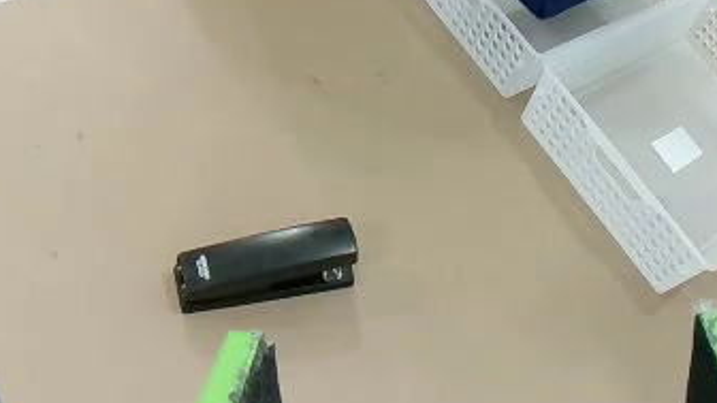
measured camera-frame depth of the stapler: 18 in
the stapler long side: 5 in
